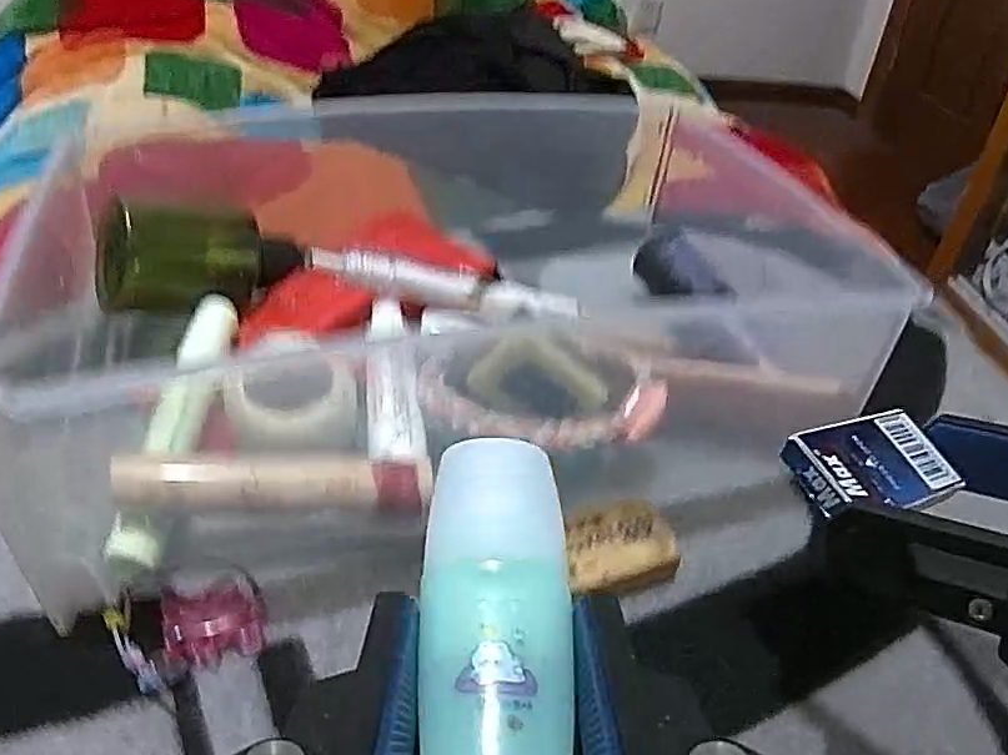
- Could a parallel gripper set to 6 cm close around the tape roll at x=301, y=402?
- Yes
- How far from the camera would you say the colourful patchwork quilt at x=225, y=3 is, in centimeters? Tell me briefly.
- Its depth is about 68.8 cm.
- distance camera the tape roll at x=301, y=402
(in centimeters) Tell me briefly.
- Looks like 15.6 cm.
